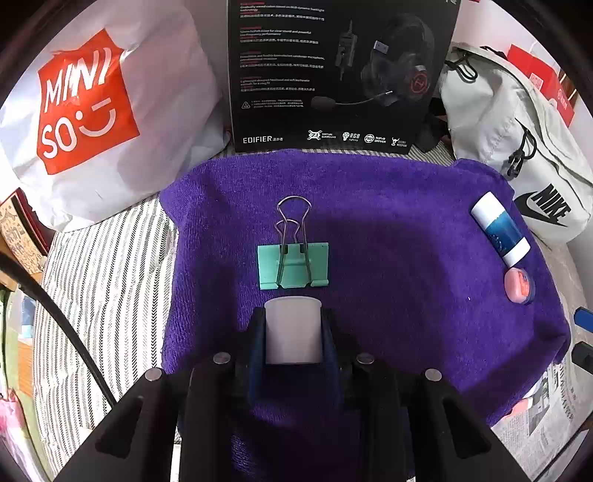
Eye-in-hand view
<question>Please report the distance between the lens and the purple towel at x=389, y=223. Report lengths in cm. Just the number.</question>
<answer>17.0</answer>
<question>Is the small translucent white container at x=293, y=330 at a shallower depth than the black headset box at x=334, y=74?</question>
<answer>Yes</answer>
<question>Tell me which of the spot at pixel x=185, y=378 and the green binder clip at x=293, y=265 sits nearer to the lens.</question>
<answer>spot at pixel x=185, y=378</answer>
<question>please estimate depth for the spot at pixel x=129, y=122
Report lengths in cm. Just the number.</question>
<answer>9.3</answer>
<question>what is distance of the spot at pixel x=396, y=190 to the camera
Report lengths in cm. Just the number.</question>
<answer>17.8</answer>
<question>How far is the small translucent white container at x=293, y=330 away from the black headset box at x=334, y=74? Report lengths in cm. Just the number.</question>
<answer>20.3</answer>
